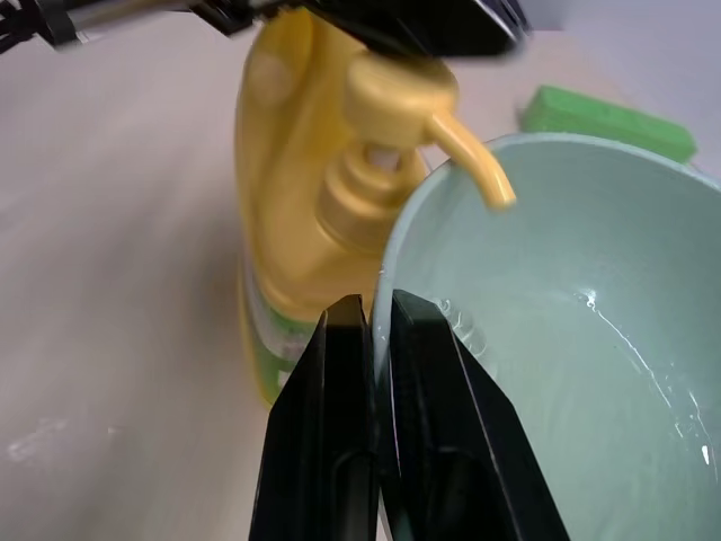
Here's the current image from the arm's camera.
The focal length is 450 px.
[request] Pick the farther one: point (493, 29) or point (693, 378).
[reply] point (693, 378)
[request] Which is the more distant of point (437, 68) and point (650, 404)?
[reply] point (650, 404)
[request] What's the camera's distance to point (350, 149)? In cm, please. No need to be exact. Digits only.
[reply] 11
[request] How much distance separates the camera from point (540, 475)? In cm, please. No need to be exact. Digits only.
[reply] 6
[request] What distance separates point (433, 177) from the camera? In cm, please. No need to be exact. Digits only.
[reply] 10
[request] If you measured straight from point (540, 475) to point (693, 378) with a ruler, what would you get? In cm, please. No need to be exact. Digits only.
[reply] 11
